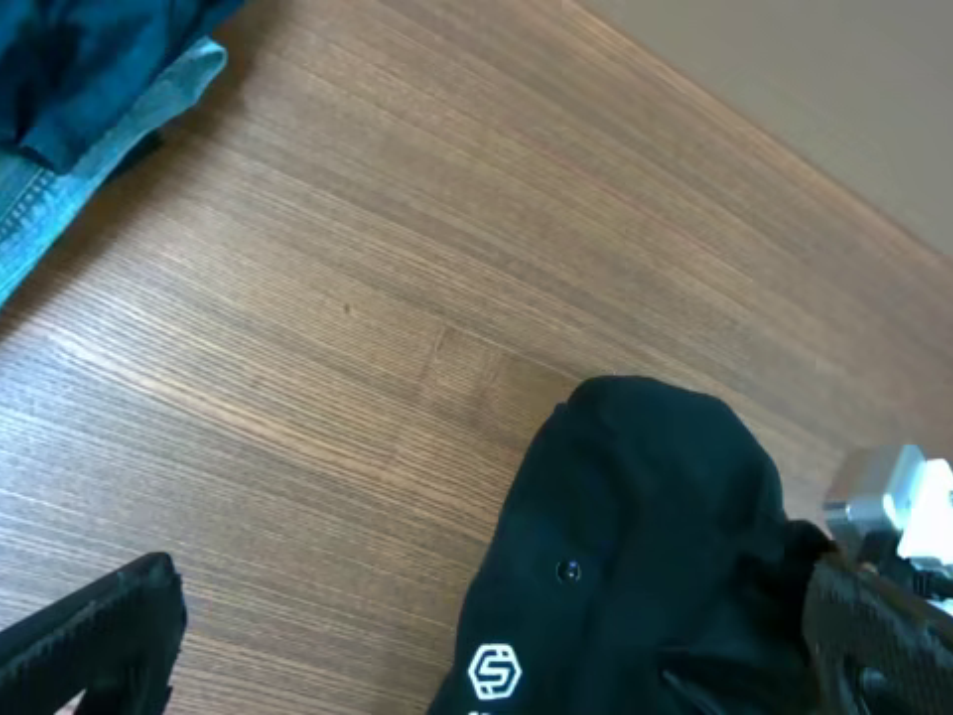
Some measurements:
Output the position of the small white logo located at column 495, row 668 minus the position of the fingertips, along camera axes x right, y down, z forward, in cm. (-0.1, 9.7, 17.6)
